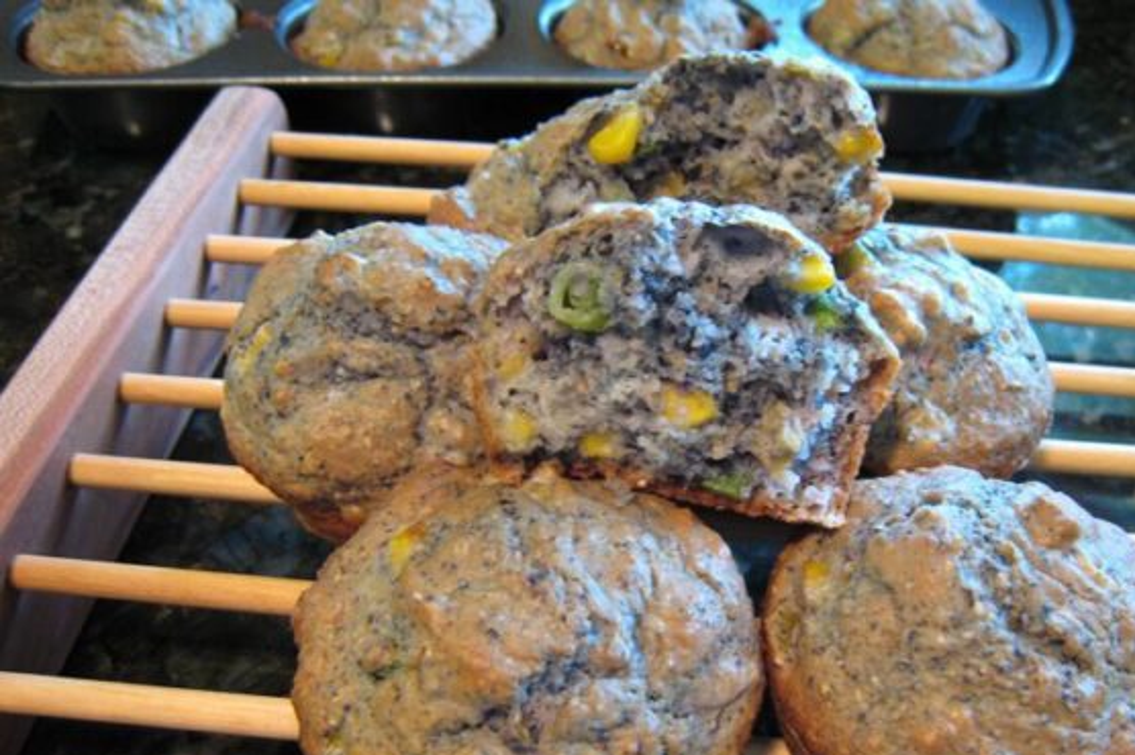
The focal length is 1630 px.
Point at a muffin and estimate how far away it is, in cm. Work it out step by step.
Location: (693, 152)
Edges: (435, 196), (876, 131)
Size in the image = √((876 - 435)² + (196 - 131)²) = 446 px
Real size ≈ 7.5 cm
Distance = focal length · real size / size in the image = 1630 · 7.5 / 446 = 27.4 cm
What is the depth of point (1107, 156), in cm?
41.4
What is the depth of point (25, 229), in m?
0.375
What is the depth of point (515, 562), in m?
0.243
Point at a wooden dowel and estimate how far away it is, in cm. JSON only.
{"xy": [1031, 300], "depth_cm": 33.3}
